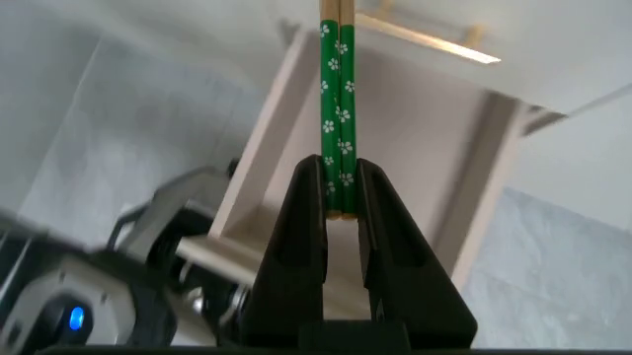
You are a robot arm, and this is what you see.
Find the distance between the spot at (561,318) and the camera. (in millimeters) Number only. 860
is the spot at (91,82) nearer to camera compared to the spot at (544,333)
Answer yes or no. no
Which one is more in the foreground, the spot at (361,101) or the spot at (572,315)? spot at (361,101)
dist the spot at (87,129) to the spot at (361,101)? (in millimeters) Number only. 967
